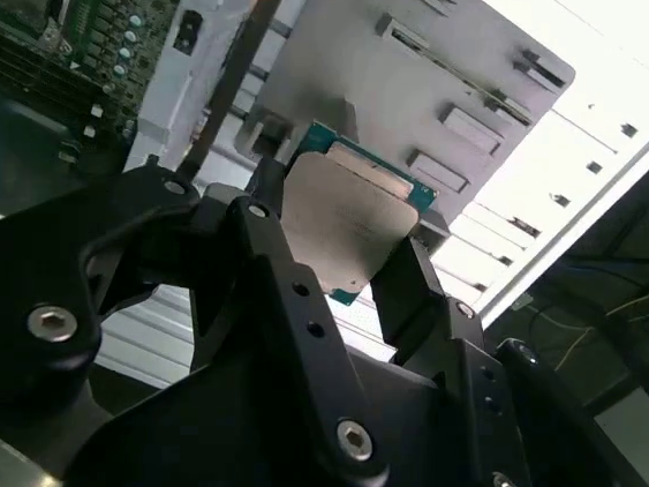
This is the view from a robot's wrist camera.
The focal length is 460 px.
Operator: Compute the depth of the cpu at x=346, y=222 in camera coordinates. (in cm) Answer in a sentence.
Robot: In this image, the depth of the cpu at x=346, y=222 is roughly 14.7 centimeters.
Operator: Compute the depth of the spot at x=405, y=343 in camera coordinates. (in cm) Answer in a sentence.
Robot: In this image, the depth of the spot at x=405, y=343 is roughly 13.1 centimeters.
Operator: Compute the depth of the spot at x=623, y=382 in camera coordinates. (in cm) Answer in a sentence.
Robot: In this image, the depth of the spot at x=623, y=382 is roughly 170.3 centimeters.
